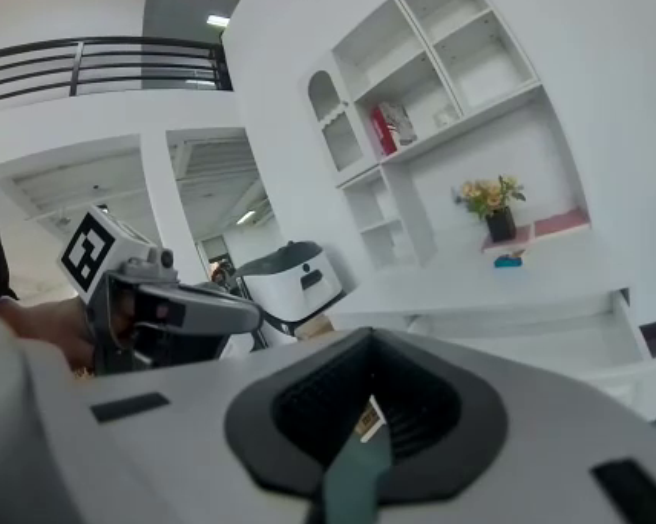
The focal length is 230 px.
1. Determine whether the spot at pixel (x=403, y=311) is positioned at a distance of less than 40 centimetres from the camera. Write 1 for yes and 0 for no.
0
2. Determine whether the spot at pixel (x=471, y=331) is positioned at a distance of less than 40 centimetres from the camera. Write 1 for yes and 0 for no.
0
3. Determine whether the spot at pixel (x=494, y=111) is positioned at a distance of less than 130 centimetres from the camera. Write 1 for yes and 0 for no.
1
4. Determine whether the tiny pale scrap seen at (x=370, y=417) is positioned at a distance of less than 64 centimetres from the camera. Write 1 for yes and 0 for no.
0
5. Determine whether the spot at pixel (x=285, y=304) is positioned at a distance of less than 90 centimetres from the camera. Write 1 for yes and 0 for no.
0
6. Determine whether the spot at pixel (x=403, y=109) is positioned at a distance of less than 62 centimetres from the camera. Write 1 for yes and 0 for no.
0
